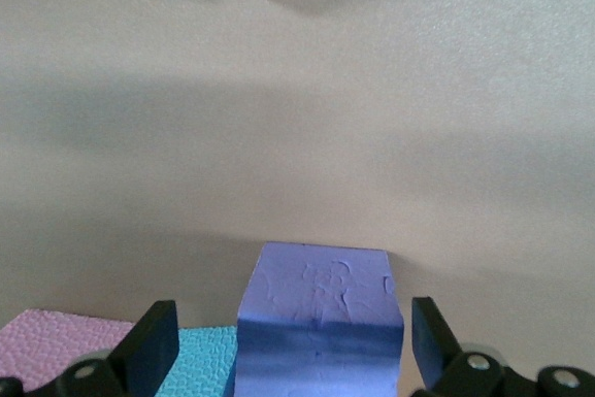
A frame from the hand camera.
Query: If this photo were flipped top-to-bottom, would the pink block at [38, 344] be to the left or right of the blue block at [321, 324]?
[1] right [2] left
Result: [2] left
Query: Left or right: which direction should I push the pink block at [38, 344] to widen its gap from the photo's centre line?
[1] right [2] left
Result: [2] left
